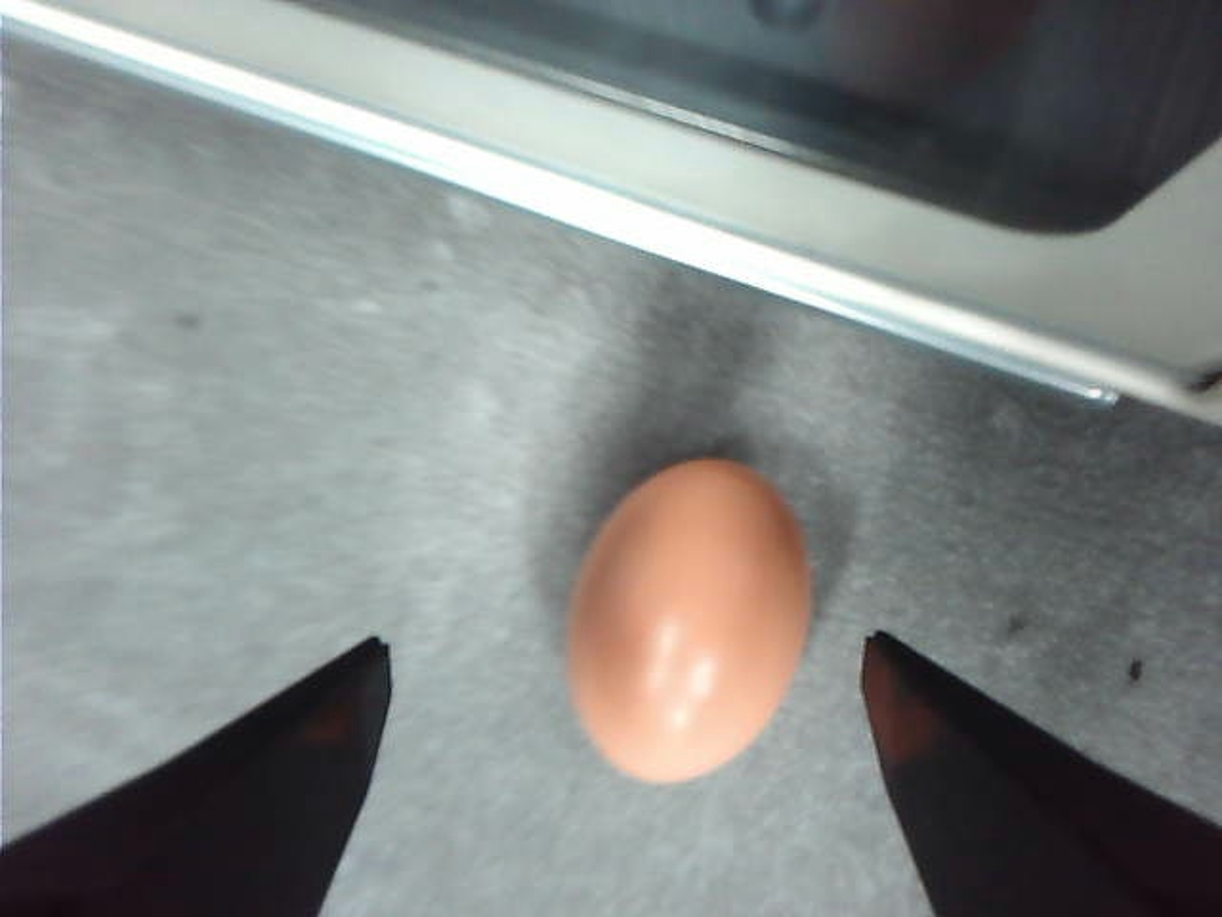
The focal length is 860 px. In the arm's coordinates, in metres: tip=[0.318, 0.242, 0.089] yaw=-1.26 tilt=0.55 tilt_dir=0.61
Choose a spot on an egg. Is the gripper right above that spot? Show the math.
Egg: pixel (688, 618)
Going straight down, the gripper lands at: (656, 650)
Error right in the image ≈ 0.005 m
Error up in the image ≈ 0.006 m
Image right, in the arm's axes = (cos(yaw), sin(yaw)) = (cos(-1.26), sin(-1.26)) = (0.306, -0.952)
Image up, in the arm's axes = (-sin(yaw), cos(yaw)) = (0.952, 0.306)
Move = error right × image right + error up × image up = 0.005 × (0.306, -0.952) + 0.006 × (0.952, 0.306) = (0.007, -0.003) m
New position = tip + move = (0.318, 0.242) + (0.007, -0.003) = (0.325, 0.239) m
Length of the move = √(0.007² + (-0.003)²) = 0.008 m
Lined up (within 0.02 m)? 0.008 < 0.02, so yes
